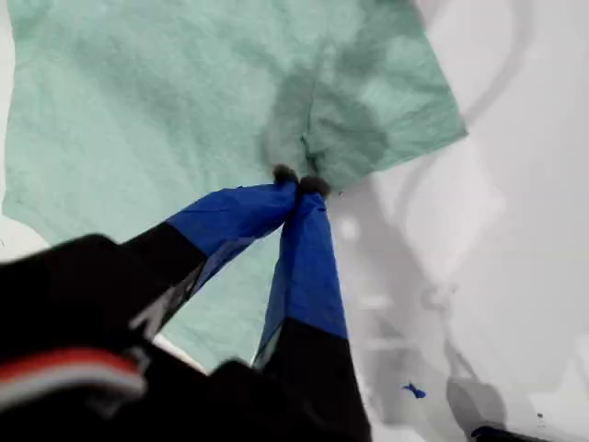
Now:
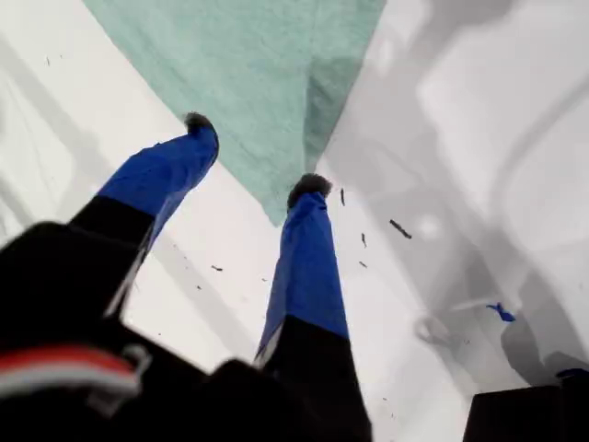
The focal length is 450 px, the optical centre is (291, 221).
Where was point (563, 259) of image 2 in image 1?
[423, 312]
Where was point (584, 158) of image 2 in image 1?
[404, 240]
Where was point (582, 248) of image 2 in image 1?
[430, 301]
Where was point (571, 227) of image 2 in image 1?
[417, 289]
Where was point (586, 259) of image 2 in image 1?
[437, 308]
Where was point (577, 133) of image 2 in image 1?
[393, 225]
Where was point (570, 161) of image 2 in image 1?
[396, 244]
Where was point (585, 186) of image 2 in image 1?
[413, 258]
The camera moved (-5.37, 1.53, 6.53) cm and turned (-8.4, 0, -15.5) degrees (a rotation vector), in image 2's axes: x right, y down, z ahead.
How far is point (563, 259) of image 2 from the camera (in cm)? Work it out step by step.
Match in image 1: (423, 312)
Lens distortion: small
Without the rotation = (423, 312) rotated by (8.4, 0, 15.5) degrees = (400, 277)
Parallax in x = 400 − 563 = -163 px
Pixels from centre = 400 − 291 = 109 px
Depth = (focal length × move right − pixels from centre × move ahead) / parallax = (450 × (-5.37) − 109 × 6.53) / (-163) = (-2416.5 − 711.77) / (-163) = -3128.27 / (-163) = 19.2 cm
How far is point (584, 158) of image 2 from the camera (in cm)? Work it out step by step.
Match in image 1: (404, 240)
Lens distortion: small
Without the rotation = (404, 240) rotated by (8.4, 0, 15.5) degrees = (404, 204)
Parallax in x = 404 − 584 = -180 px
Pixels from centre = 404 − 291 = 113 px
Depth = (focal length × move right − pixels from centre × move ahead) / parallax = (450 × (-5.37) − 113 × 6.53) / (-180) = (-2416.5 − 737.89) / (-180) = -3154.39 / (-180) = 17.5 cm
